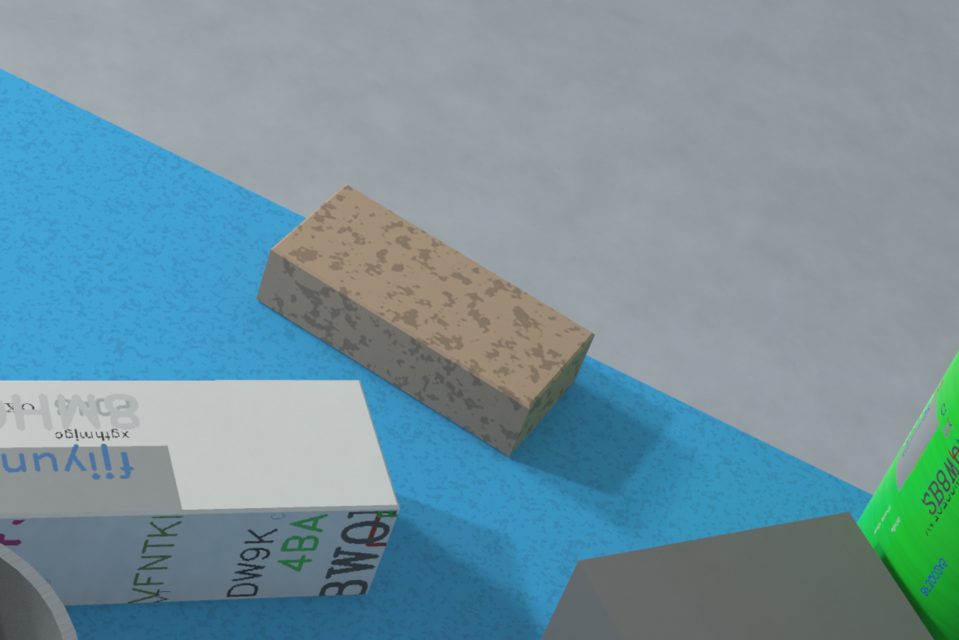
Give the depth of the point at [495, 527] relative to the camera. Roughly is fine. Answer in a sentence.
That's 635 mm.
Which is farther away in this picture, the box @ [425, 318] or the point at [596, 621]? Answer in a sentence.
The box @ [425, 318] is the more distant one.
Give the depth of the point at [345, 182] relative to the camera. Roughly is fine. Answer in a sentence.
It's about 2085 mm away.
